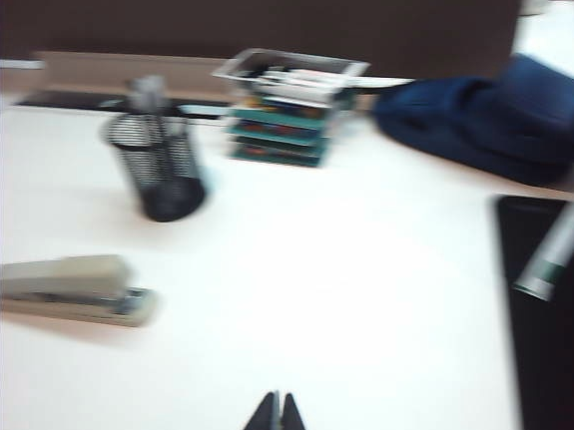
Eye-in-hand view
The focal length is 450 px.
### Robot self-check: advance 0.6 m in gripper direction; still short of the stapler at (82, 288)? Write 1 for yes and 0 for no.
0

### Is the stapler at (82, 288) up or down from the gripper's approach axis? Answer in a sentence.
The gripper should go down.

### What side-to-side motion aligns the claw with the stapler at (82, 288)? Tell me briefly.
About 0.200 m to the left, I think.

